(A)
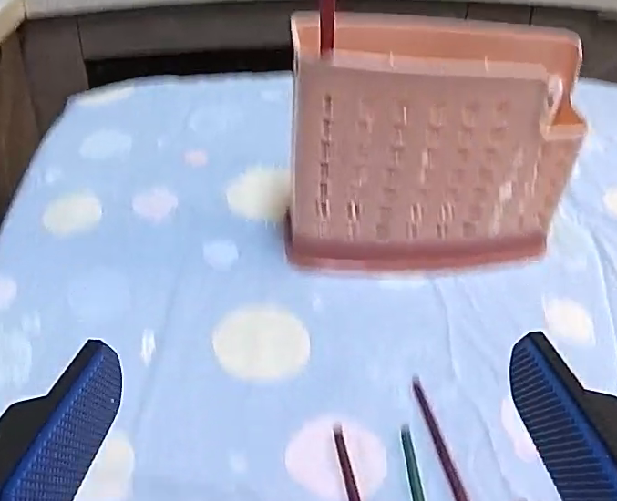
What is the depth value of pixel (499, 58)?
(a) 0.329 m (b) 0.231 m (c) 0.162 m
a
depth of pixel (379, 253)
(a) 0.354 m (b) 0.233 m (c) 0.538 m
a
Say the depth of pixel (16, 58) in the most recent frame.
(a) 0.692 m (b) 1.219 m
a
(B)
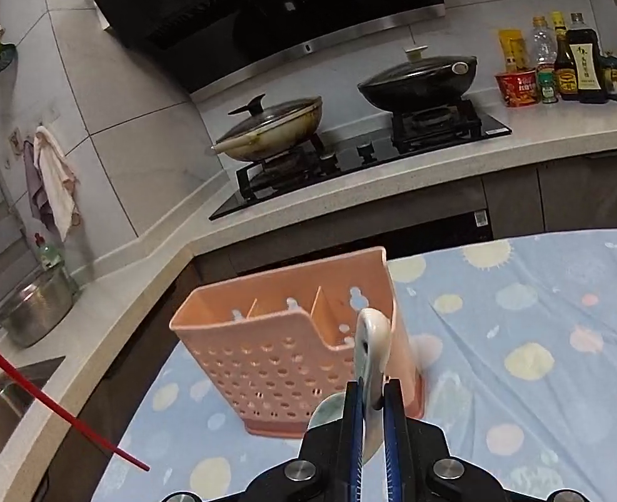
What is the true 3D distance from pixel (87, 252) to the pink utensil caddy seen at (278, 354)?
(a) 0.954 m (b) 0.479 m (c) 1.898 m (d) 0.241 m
a
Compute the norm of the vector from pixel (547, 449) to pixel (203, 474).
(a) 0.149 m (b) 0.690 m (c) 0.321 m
c
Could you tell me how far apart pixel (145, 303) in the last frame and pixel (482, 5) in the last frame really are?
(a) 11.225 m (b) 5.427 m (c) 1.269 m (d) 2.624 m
c
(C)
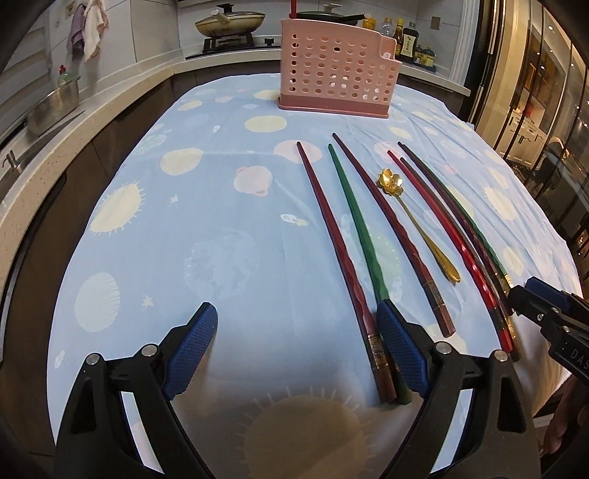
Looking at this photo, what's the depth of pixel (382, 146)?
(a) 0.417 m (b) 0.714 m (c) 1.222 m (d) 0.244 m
d
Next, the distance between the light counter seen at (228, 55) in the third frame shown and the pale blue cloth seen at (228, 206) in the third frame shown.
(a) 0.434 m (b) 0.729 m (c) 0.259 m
b
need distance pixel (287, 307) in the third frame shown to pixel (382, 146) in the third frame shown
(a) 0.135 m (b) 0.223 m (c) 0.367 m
b
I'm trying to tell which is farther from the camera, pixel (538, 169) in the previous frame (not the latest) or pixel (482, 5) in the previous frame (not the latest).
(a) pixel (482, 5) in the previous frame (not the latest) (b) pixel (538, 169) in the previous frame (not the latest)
a
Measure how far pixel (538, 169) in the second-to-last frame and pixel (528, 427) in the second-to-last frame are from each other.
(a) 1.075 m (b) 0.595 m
b
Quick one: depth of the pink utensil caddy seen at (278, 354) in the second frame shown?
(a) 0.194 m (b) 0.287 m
b
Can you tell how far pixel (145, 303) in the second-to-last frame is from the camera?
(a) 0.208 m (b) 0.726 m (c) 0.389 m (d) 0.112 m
b
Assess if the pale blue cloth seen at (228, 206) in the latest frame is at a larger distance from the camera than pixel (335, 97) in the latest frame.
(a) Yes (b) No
b
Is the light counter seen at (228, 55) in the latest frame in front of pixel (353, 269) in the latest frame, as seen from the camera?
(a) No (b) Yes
a
